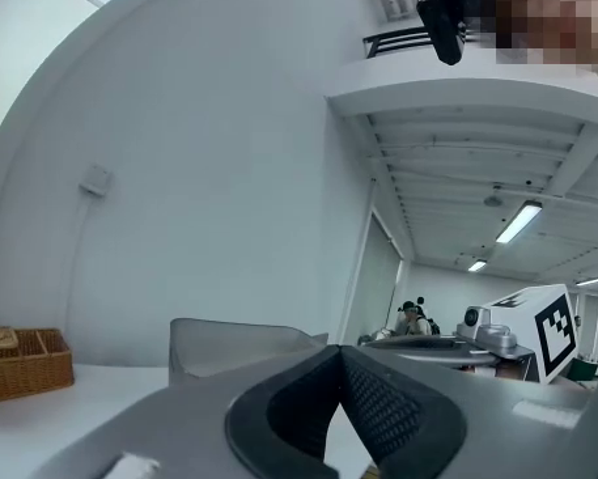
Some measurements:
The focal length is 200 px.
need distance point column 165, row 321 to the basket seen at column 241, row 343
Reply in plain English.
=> Just about 0.37 m.
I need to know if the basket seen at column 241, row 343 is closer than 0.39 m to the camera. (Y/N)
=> N.
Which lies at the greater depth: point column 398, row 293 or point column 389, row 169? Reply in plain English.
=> Point column 398, row 293 is further.
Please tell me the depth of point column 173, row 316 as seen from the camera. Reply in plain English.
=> About 0.68 m from the camera.
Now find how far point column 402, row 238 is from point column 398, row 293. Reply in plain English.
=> Roughly 1.62 m in a straight line.
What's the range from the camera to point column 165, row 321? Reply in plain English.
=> Depth: 0.65 m.
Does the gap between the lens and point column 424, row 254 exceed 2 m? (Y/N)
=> Y.
